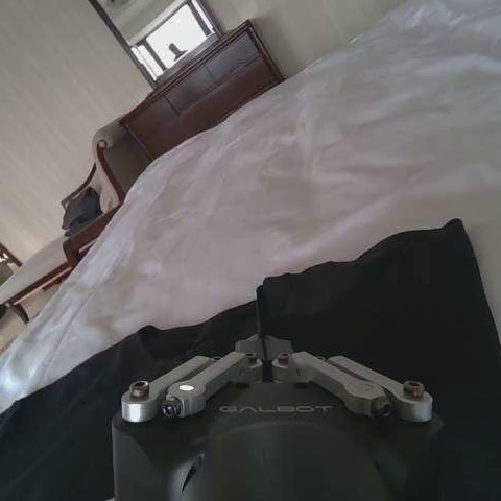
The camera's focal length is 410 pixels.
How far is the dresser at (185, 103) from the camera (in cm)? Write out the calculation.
Real span ≈ 111.6 cm
Opposite edges: (135, 137), (266, 49)
Span in pixels = √((266 - 135)² + (137 - 49)²) = 158 px
Depth = focal length × real span / span in pixels = 410 × 111.6 / 158 = 289.6 cm
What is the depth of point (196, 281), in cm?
49.6
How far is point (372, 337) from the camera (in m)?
0.26
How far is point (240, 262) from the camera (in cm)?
46.8
